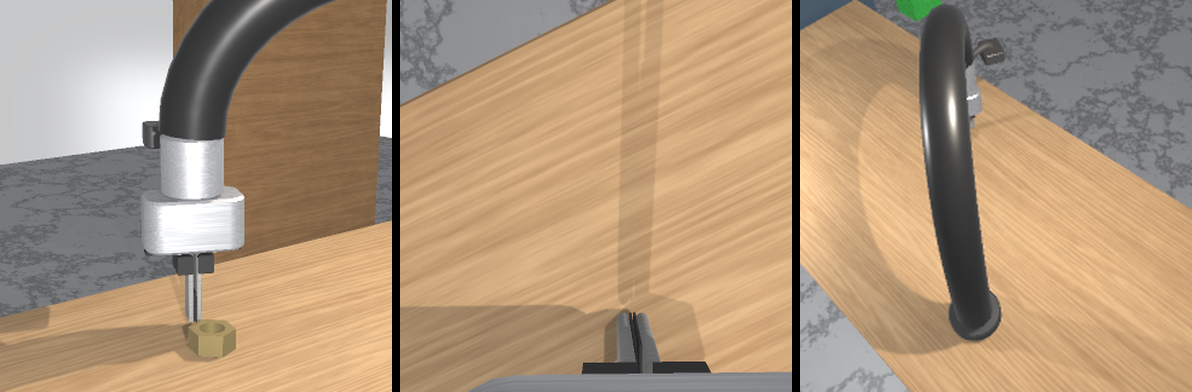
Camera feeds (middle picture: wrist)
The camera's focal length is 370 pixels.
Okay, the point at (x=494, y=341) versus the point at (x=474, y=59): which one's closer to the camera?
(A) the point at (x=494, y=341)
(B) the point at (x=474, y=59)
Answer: A
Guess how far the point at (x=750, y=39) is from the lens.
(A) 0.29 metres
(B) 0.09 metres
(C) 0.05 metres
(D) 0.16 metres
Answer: D
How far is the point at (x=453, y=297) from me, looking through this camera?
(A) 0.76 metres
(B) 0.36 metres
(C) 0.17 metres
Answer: C
